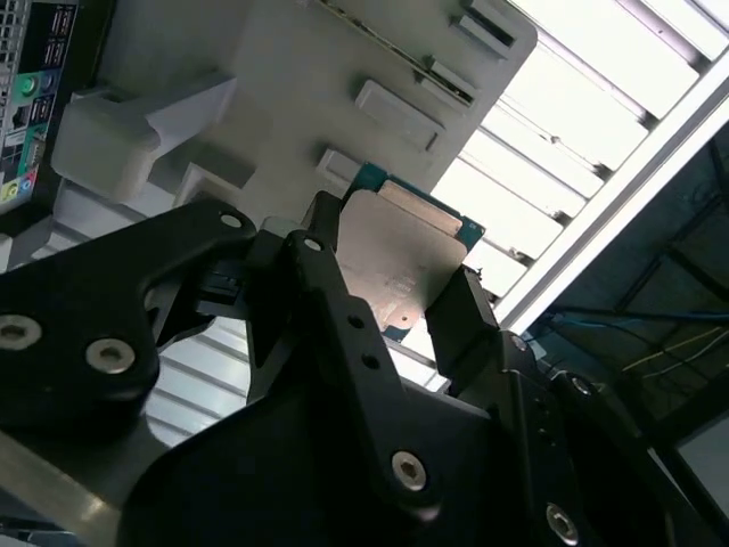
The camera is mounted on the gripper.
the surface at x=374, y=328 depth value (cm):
9
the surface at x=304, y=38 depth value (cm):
26
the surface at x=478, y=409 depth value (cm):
9
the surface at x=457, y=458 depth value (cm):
8
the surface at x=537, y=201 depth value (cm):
32
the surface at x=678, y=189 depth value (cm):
115
